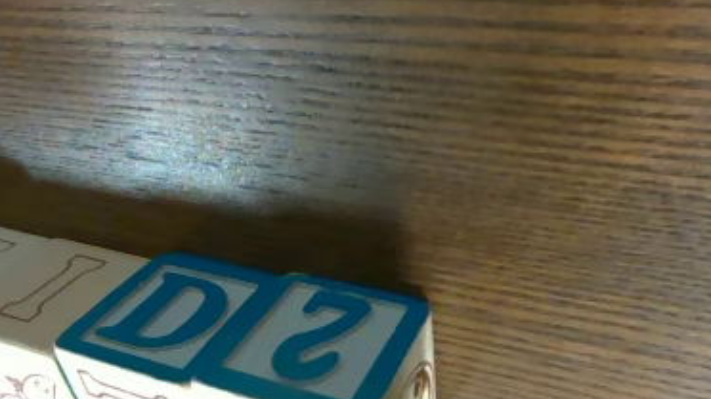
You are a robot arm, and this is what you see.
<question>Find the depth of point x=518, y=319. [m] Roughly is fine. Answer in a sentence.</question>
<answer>It's 0.10 meters away.</answer>
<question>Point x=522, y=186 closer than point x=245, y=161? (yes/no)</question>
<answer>Yes</answer>
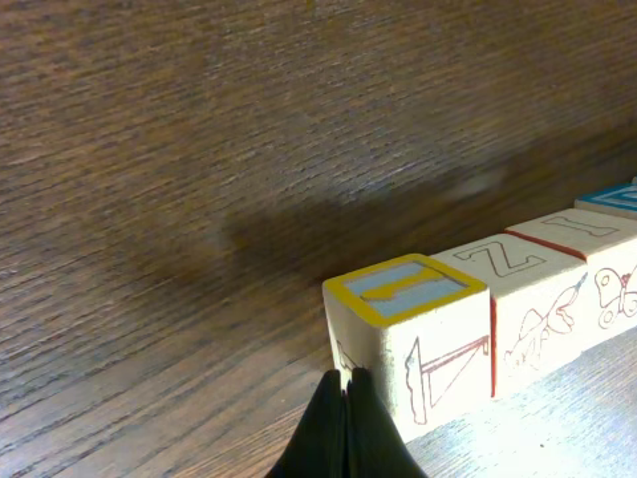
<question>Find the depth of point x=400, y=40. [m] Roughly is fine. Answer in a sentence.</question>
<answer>It's 0.10 meters away.</answer>
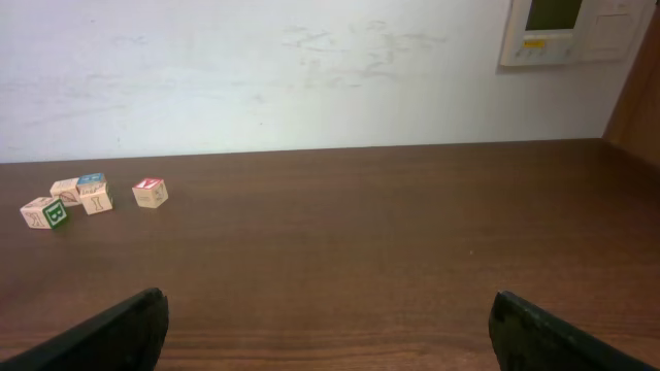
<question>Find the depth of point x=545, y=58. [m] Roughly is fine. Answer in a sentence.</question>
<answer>It's 0.56 meters away.</answer>
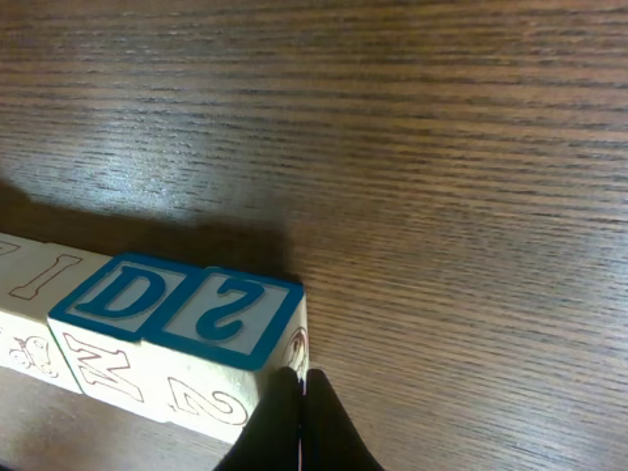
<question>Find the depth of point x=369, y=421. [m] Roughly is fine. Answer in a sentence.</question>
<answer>It's 0.13 meters away.</answer>
